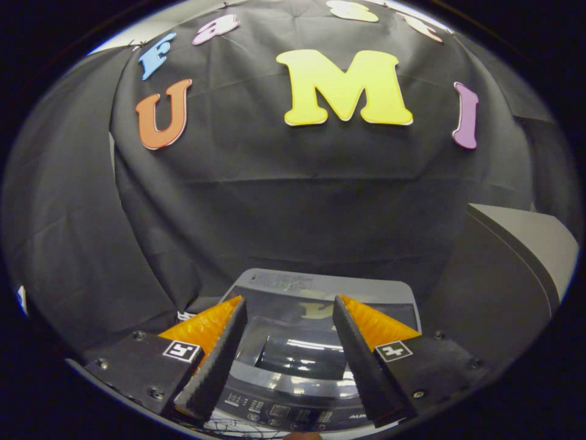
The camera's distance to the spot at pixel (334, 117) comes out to 45.2 centimeters.
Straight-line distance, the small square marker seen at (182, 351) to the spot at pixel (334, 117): 57.4 centimeters.
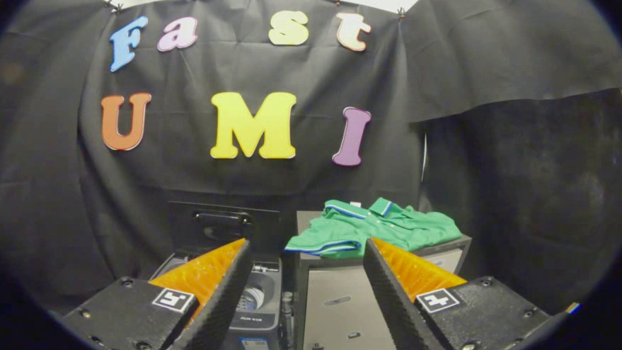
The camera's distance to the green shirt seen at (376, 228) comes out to 53.1 centimeters.
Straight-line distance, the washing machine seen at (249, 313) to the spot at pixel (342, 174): 76.4 centimeters.
